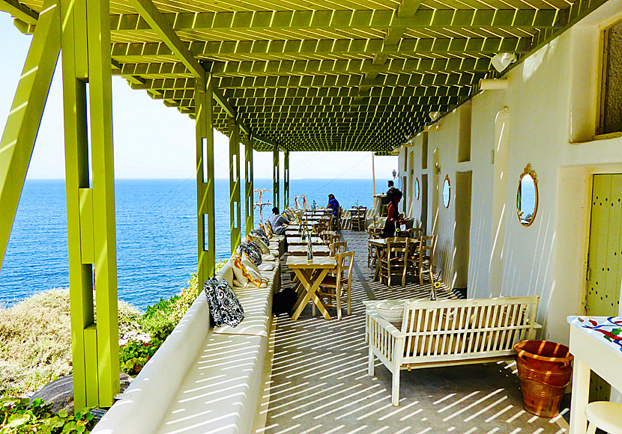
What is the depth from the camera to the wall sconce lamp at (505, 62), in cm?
505.1
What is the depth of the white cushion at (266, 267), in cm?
766.8
